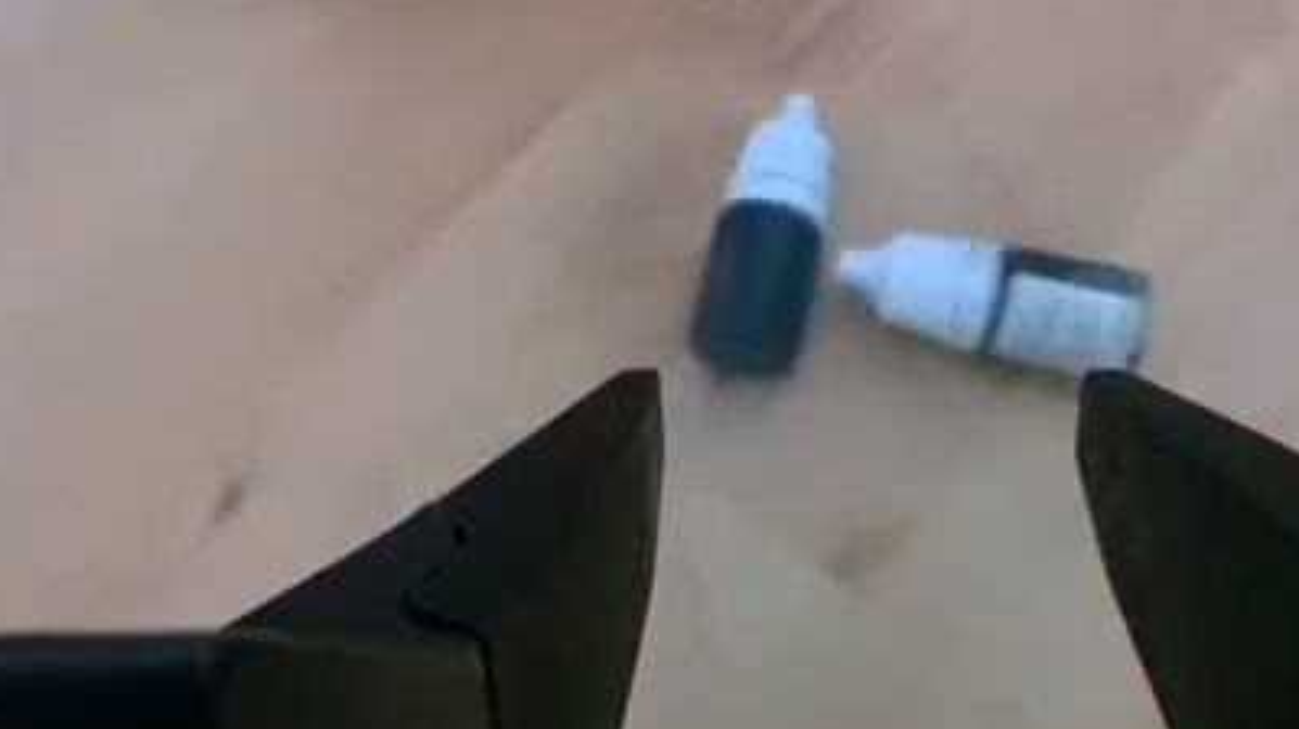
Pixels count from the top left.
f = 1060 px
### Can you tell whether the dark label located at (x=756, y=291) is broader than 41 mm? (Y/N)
N

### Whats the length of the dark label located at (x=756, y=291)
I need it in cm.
~2.7 cm

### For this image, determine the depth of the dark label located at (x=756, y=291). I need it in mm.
~166 mm

